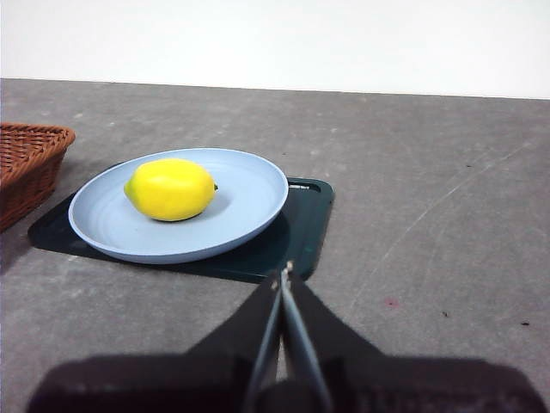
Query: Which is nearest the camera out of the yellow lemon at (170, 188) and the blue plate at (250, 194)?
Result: The yellow lemon
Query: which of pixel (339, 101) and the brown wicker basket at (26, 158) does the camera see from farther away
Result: Pixel (339, 101)
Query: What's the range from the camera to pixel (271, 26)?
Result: About 697mm
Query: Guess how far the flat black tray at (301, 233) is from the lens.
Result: About 351mm
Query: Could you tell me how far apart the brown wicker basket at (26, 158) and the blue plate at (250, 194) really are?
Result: About 209mm
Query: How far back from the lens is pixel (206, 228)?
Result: About 355mm
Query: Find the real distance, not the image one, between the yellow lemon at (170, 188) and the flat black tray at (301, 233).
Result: About 121mm
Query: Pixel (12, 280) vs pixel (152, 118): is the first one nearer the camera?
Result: Yes
